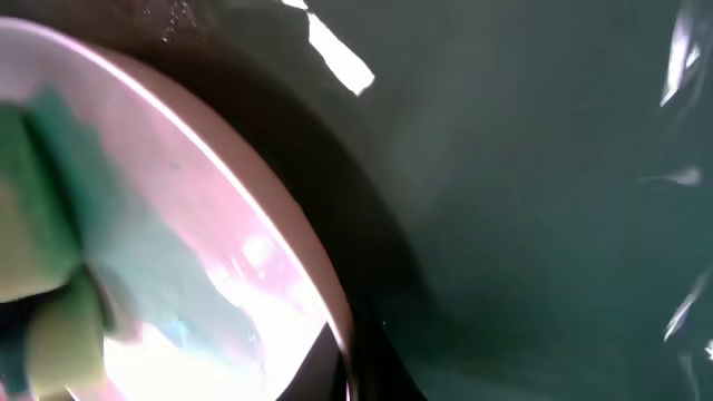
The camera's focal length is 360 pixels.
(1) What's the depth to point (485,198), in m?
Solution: 0.072 m
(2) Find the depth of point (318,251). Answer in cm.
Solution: 8.7 cm
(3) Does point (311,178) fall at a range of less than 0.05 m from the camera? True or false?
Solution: false
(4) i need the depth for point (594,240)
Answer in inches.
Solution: 2.6 in
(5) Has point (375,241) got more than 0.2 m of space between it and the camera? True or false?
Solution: false
